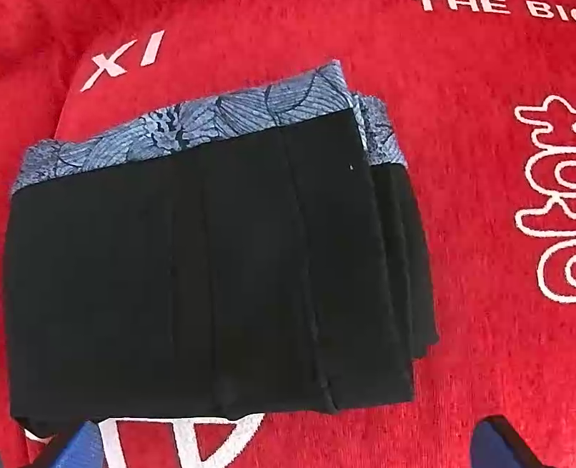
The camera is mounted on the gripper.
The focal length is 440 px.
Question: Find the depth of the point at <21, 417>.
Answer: 24.6 cm

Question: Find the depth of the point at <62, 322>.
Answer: 25.1 cm

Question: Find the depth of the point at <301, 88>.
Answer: 24.4 cm

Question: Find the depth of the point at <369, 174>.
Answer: 23.9 cm

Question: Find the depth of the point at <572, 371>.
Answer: 25.1 cm

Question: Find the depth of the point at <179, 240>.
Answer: 25.0 cm

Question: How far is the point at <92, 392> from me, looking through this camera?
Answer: 23.9 cm

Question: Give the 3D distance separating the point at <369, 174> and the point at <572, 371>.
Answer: 20.0 cm

